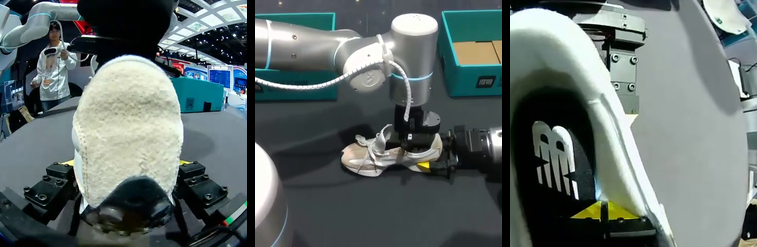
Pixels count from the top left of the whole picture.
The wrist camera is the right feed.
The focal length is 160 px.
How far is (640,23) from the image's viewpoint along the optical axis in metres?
0.10

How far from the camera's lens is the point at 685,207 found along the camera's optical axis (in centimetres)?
19.2

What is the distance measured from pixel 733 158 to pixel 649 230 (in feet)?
0.89

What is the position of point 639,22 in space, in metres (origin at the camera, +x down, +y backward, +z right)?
(-0.072, -0.097, 0.006)

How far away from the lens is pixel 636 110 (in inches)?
4.40

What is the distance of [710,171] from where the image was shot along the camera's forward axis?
0.22 m

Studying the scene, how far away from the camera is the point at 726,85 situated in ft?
0.91

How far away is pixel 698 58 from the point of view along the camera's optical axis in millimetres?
248

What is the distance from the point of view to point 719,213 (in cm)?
22.8

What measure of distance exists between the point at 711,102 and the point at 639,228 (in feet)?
0.77

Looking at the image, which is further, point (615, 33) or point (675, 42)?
point (675, 42)

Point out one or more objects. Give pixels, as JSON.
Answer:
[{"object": "black insole", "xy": [553, 163]}]

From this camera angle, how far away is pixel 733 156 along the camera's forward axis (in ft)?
0.85

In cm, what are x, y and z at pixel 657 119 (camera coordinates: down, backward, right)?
(-0.5, -18.9, 2.8)

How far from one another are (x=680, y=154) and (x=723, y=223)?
19.5 cm

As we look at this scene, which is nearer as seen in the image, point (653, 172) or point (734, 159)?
point (653, 172)

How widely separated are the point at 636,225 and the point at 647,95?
14.7cm

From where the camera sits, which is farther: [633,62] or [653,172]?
[653,172]
